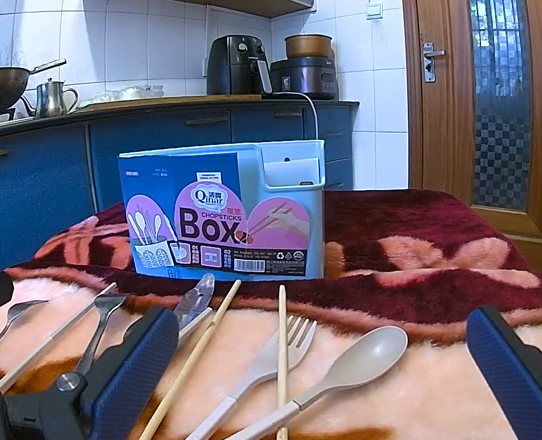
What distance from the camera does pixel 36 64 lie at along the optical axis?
0.965 m

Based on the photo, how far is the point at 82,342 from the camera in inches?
8.43

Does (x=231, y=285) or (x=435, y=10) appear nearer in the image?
(x=231, y=285)

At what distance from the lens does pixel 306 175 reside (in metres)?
0.330

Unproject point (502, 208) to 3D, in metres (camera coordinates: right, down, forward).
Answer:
(0.980, -0.043, 1.260)

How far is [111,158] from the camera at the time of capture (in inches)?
31.50

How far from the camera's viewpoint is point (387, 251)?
0.335 metres

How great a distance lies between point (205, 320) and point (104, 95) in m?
1.065

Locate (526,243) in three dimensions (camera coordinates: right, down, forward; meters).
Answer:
(1.079, 0.112, 1.205)

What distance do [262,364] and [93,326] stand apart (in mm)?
137

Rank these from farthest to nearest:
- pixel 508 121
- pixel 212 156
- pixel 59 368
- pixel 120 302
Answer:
pixel 508 121 → pixel 212 156 → pixel 120 302 → pixel 59 368

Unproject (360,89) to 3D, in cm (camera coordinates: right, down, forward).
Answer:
(41.6, -62.6, 155.9)

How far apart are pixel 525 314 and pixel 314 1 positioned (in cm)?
183.6

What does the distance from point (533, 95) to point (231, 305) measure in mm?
1429

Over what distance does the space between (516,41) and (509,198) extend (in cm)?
68.0

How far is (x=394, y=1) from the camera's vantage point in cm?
130.8

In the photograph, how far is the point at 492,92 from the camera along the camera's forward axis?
45.59 inches

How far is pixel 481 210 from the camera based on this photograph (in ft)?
4.315

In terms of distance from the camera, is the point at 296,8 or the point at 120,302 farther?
the point at 296,8

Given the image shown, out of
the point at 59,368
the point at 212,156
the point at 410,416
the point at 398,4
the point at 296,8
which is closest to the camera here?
the point at 410,416

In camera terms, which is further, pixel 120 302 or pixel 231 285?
pixel 231 285

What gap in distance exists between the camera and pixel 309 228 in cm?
28.7

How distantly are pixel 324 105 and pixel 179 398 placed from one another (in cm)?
141.6
